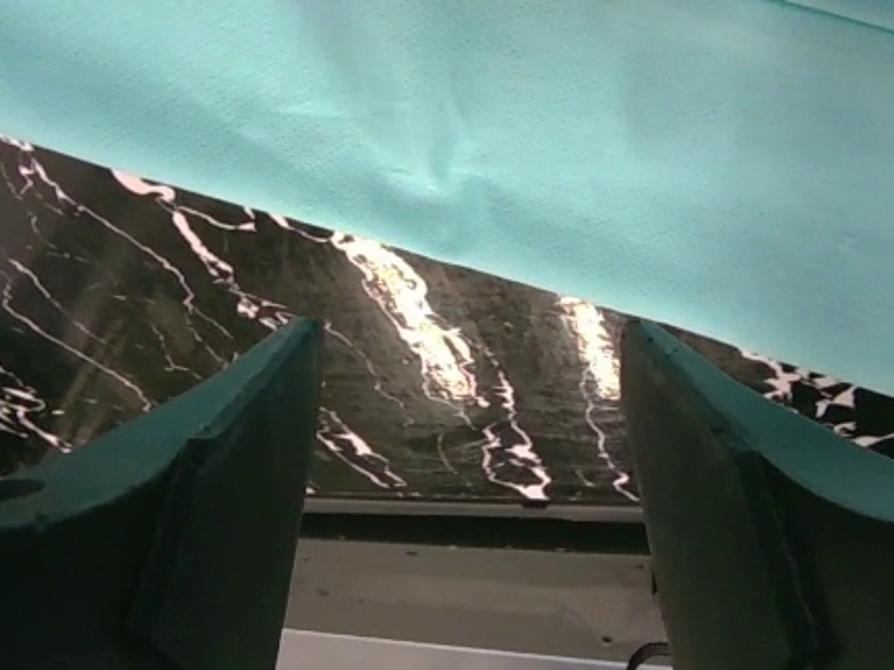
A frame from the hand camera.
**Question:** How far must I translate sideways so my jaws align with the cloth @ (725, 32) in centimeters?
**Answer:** right by 4.9

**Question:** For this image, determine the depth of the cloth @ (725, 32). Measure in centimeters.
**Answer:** 15.5

